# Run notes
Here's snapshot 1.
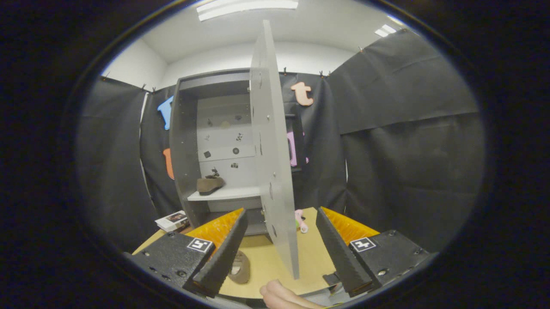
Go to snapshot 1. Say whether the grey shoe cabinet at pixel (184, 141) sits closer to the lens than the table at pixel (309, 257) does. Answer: No.
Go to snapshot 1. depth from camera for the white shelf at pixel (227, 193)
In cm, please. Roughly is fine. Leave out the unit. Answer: 56
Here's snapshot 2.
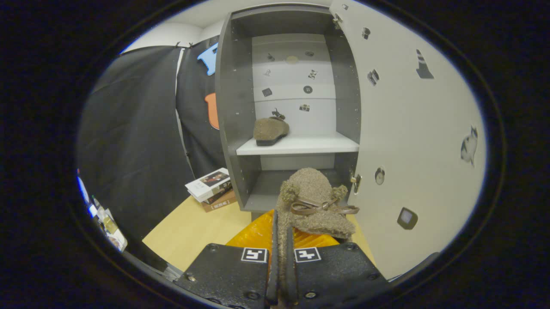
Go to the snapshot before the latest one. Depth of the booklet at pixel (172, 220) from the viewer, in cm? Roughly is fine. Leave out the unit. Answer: 57
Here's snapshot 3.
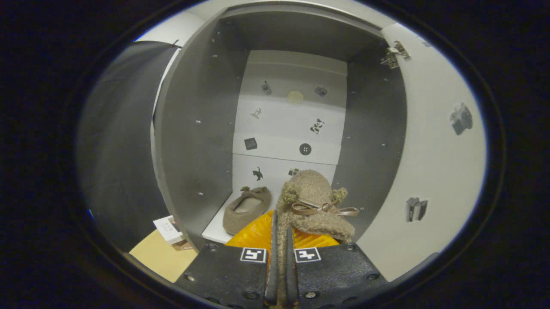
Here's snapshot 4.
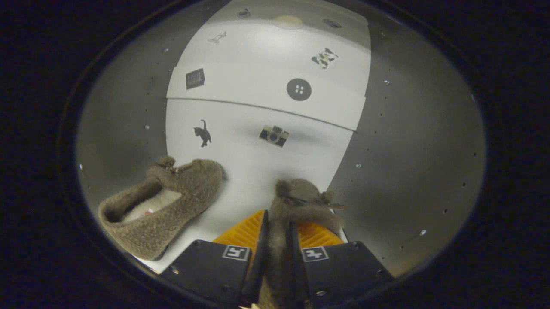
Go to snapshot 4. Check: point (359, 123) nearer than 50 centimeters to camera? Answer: Yes.
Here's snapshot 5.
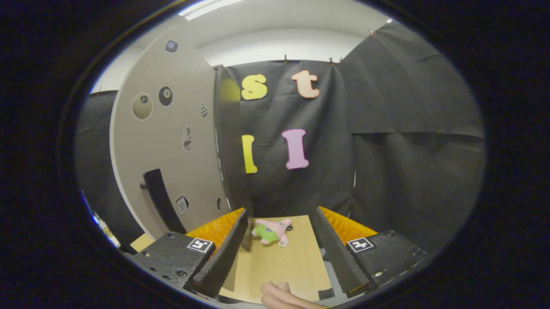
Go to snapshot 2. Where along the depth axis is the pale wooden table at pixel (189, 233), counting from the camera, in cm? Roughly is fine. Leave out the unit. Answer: 39
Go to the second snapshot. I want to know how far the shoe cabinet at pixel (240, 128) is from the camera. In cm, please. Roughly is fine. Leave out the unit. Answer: 41
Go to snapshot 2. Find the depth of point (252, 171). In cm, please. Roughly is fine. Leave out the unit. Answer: 51
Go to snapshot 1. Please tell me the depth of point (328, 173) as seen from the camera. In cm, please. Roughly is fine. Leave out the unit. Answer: 115
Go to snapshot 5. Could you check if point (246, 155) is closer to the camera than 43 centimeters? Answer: No.
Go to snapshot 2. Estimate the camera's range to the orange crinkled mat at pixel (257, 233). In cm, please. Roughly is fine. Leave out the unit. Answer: 9
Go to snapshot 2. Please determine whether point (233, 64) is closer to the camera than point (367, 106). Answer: No.
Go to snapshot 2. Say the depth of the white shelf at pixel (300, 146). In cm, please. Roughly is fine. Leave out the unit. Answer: 38
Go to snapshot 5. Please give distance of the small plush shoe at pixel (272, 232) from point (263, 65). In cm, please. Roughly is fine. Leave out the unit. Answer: 128
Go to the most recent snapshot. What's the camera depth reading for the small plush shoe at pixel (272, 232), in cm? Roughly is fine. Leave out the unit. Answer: 61
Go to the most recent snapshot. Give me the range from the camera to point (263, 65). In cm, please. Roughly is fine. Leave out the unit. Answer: 86
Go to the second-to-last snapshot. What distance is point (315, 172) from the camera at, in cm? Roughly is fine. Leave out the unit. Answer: 25
